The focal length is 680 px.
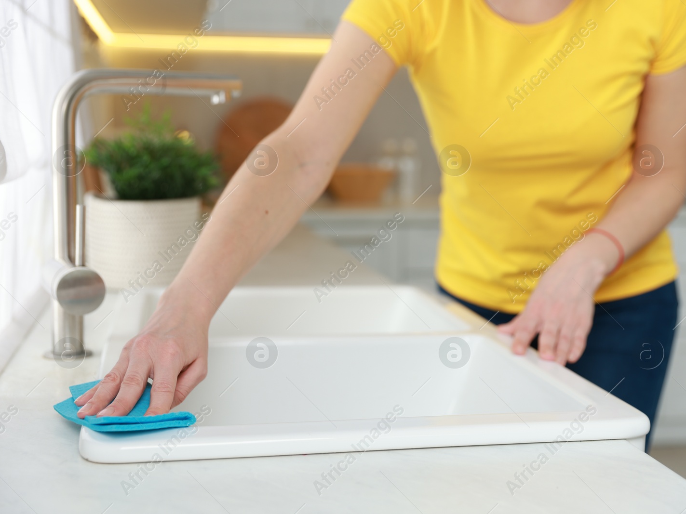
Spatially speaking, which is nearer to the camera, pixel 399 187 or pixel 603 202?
pixel 603 202

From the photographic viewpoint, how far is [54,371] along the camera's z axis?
0.72m

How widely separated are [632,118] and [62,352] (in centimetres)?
77

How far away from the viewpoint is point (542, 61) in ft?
2.89

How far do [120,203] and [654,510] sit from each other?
0.89 meters

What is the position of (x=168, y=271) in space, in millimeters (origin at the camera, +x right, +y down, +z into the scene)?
(-274, 23, 1079)

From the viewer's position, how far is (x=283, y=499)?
0.43 meters

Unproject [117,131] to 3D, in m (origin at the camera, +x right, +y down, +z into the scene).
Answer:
(-0.83, -0.46, 2.52)

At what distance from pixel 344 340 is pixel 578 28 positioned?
1.65ft

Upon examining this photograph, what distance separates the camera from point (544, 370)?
658mm

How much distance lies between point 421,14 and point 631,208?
14.5 inches

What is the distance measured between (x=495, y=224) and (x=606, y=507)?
61 centimetres

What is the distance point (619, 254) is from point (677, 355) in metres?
2.03

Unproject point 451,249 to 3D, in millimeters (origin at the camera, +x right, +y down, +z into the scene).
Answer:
(177, -12, 1101)

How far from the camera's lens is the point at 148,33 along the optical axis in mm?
2476

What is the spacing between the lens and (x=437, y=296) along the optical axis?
41.2 inches

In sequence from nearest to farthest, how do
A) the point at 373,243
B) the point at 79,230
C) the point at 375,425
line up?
the point at 375,425, the point at 79,230, the point at 373,243

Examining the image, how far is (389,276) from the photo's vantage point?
2547mm

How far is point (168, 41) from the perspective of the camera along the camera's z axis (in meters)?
2.85

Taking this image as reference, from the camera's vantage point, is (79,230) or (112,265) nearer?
(79,230)

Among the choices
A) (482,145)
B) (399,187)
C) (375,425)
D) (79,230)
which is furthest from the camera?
(399,187)

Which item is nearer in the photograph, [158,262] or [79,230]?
[79,230]

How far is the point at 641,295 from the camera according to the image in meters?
0.97
